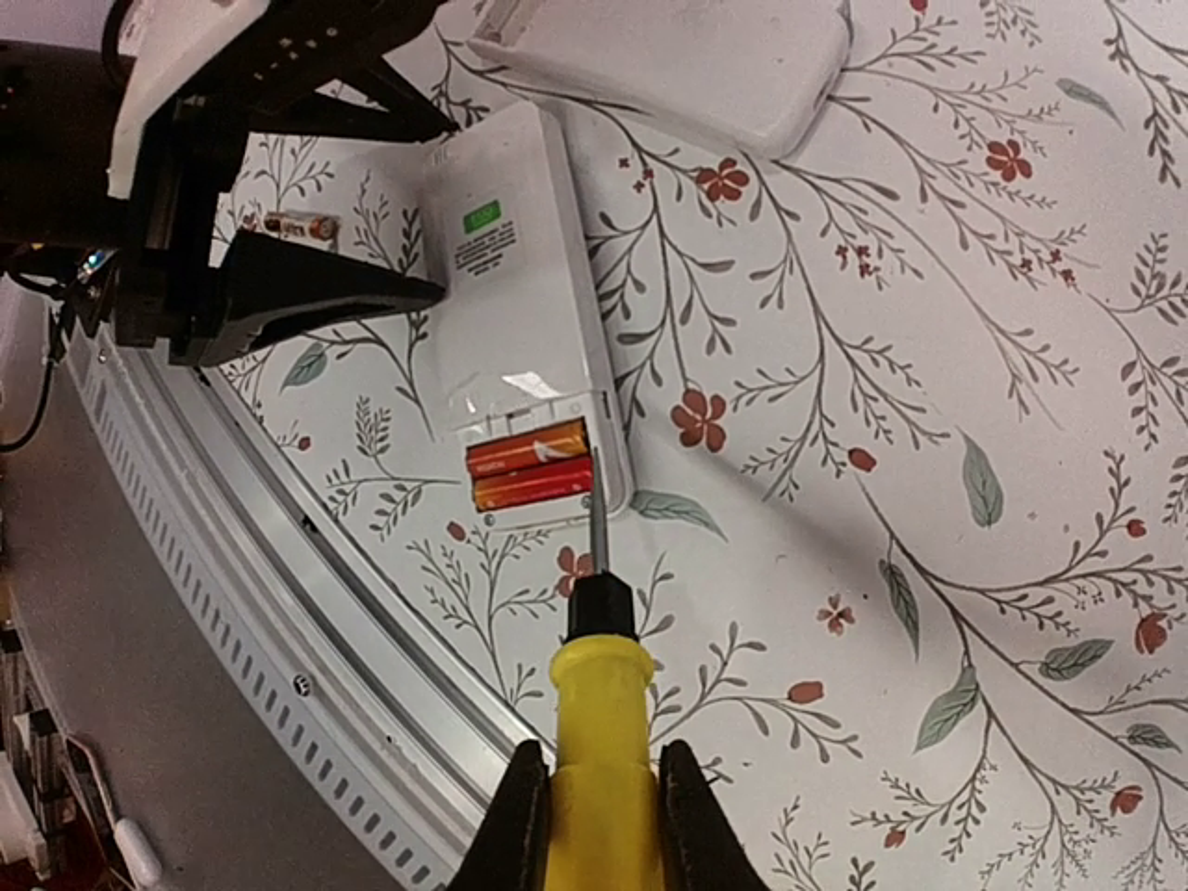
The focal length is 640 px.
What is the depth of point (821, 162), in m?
0.17
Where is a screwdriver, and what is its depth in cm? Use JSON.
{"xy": [604, 826], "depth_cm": 7.1}
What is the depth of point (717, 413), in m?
0.18
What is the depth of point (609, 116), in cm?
19.4
